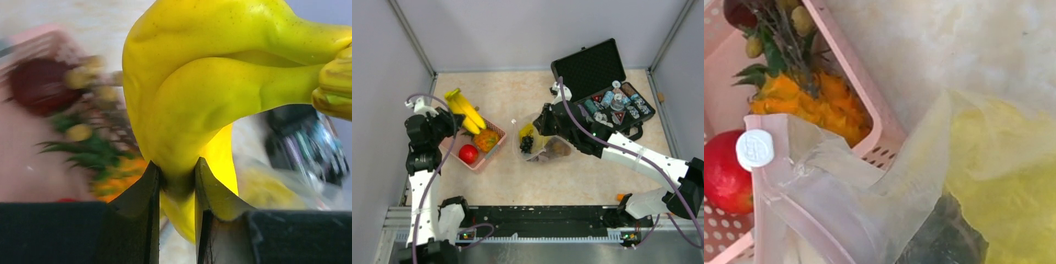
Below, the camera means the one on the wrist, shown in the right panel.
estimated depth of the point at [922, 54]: 0.45 m
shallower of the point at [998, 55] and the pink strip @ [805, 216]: the pink strip @ [805, 216]
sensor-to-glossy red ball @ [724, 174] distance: 0.43 m
